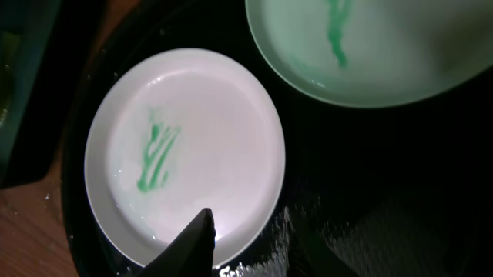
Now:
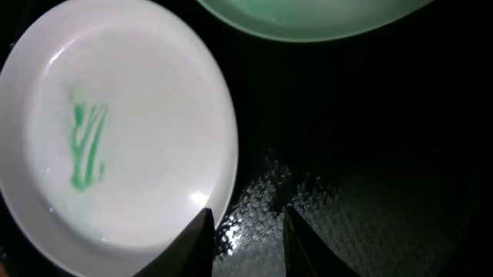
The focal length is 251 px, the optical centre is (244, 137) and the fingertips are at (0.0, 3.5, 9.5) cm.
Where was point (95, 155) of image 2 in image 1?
[161, 166]
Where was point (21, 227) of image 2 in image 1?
[94, 214]
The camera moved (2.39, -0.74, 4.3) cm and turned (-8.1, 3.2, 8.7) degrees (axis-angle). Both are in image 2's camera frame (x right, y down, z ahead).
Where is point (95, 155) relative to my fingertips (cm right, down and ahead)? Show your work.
In image 1: (161, 166)
Lens distortion: small
Corrected for the turn = (161, 166) rotated by (8.1, -3.2, -8.7) degrees = (149, 144)
Shift in x = 149 - 95 = 54 px
Pixels from centre = 149 - 244 = -95 px
Depth = (focal length × move right - pixels from centre × move ahead) / shift = (251 × 2.39 - (-95) × 4.3) / 54 = (599.89 - (-408.5)) / 54 = 1008.39 / 54 = 18.7 cm
Right of the camera = (x - centre x) × depth / focal length = (95 - 244) × 18.7 / 251 = -11.1 cm
Down from the camera = (y - centre y) × depth / focal length = (155 - 137) × 18.7 / 251 = 1.3 cm
From the fingertips = (right, down, depth) - fingertips = (-11.1, 1.3, 18.7) - (0.0, 3.5, 9.5) = (-11.1, -2.2, 9.2) cm
Between the fingers? no
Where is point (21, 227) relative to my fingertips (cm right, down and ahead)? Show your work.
In image 1: (94, 214)
Lens distortion: small
Corrected for the turn = (94, 214) rotated by (8.1, -3.2, -8.7) degrees = (92, 201)
Shift in x = 92 - 21 = 71 px
Pixels from centre = 92 - 244 = -152 px
Depth = (focal length × move right - pixels from centre × move ahead) / shift = (251 × 2.39 - (-152) × 4.3) / 71 = (599.89 - (-653.6)) / 71 = 1253.49 / 71 = 17.7 cm
Right of the camera ≈ -15.9 cm
Down from the camera ≈ 6.4 cm
From the fingertips = (right, down, depth) - fingertips = (-15.9, 6.4, 17.7) - (0.0, 3.5, 9.5) = (-15.9, 2.9, 8.2) cm
Between the fingers? no
